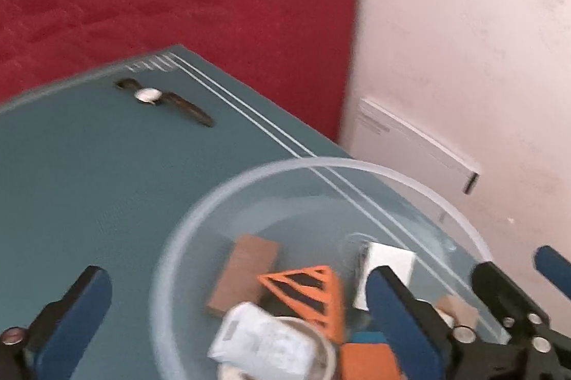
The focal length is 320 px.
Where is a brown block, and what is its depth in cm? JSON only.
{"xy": [244, 272], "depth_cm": 19.0}
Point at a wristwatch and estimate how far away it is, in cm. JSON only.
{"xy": [160, 97], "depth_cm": 35.8}
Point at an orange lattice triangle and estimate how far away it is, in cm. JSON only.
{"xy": [316, 293], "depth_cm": 15.4}
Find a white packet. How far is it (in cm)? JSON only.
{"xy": [265, 344], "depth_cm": 13.0}
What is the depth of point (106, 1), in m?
0.42
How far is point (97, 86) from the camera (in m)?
0.41
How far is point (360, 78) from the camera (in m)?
0.83
